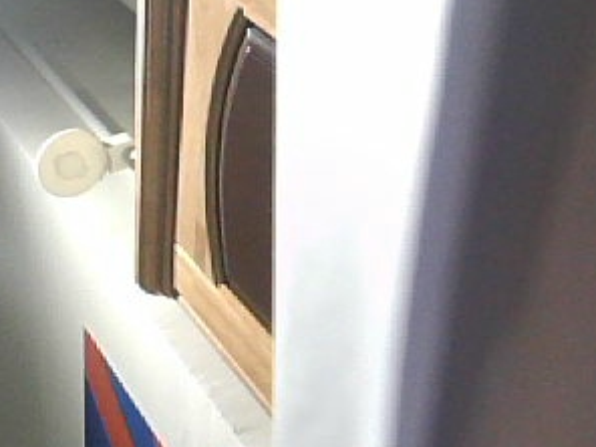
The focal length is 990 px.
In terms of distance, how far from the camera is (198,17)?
2.929 feet

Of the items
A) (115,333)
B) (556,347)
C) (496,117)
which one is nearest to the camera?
(496,117)

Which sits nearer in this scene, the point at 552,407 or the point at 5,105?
the point at 552,407

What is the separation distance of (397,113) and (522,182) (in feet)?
0.320

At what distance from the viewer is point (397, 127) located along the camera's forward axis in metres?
0.083

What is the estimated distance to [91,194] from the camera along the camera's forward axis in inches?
52.08

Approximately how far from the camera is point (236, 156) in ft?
2.943

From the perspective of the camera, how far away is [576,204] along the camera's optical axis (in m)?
0.192

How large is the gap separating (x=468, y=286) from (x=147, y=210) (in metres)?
0.912

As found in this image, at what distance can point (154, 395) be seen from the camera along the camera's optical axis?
46.97 inches

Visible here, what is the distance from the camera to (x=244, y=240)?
92.1 cm

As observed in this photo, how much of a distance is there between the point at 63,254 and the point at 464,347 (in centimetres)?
128.8

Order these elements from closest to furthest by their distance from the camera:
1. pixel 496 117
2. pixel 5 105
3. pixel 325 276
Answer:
pixel 325 276
pixel 496 117
pixel 5 105

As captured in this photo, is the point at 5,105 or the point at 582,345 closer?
the point at 582,345

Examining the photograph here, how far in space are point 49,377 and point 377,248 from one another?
1610 millimetres

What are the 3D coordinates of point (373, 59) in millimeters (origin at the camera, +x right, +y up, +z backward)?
(6, 14, -85)

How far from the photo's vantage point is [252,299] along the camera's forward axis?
0.925m

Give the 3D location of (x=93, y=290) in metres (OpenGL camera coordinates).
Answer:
(-0.272, -0.090, -1.315)

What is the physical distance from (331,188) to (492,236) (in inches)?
3.02

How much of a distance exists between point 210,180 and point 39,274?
0.691 metres

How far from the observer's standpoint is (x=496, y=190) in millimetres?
162

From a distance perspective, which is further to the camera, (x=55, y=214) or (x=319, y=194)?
(x=55, y=214)

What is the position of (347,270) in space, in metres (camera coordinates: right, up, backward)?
(0.004, -0.004, -0.090)
